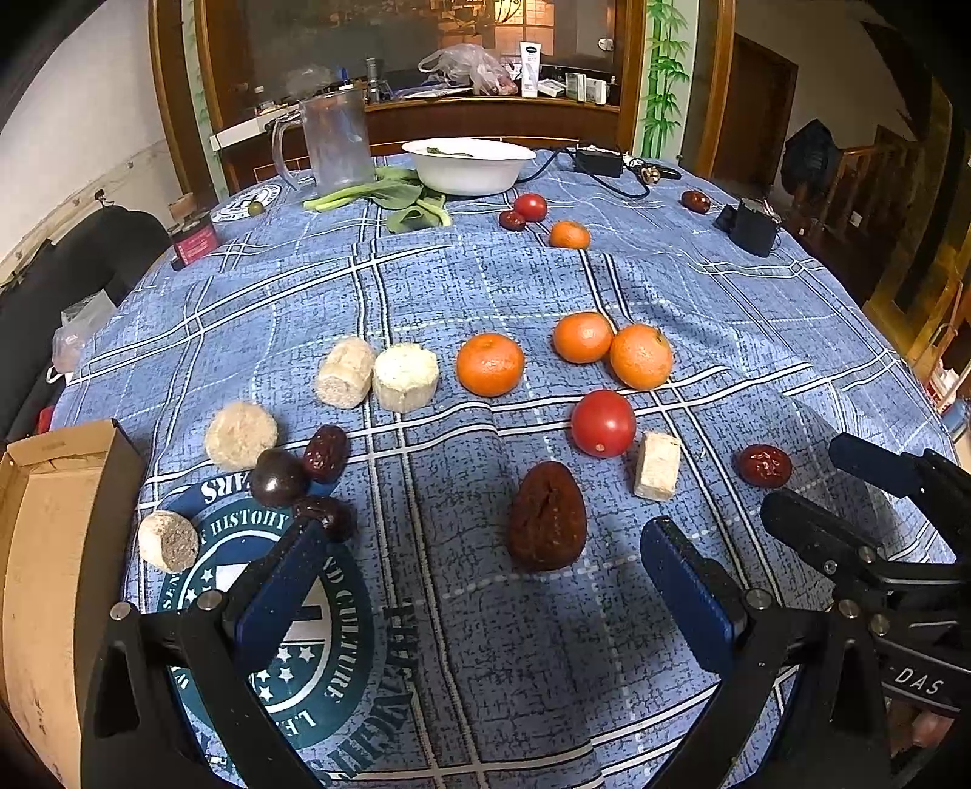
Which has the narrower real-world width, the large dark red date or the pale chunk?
the pale chunk
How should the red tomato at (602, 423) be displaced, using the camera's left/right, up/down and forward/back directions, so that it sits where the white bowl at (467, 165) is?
left: 6.7 cm; up: 25.2 cm; forward: 16.5 cm
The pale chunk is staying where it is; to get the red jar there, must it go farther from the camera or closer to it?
closer
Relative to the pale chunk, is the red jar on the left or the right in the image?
left
